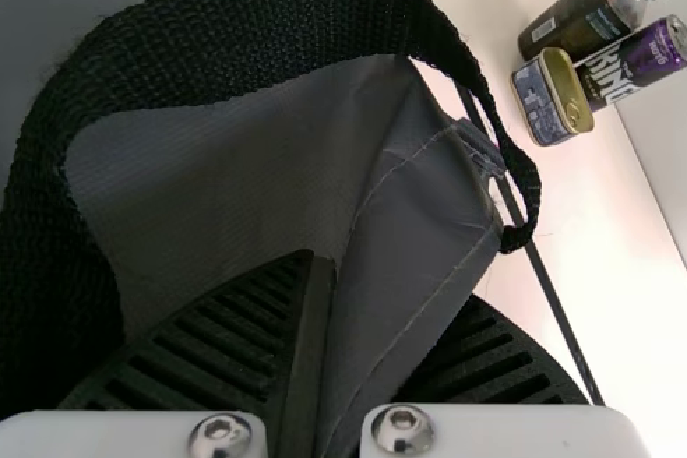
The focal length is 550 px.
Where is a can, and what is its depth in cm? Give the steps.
Pixel: (545, 84)
Edges: (536, 58), (567, 138)
Apparent span = √((567 - 536)² + (138 - 58)²) = 86 px
Real span ≈ 9.2 cm
Depth = focal length · real span / apparent span = 550 · 9.2 / 86 = 58.8 cm
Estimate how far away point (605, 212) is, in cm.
64.2
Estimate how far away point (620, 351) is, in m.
0.58
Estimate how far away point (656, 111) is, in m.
0.71
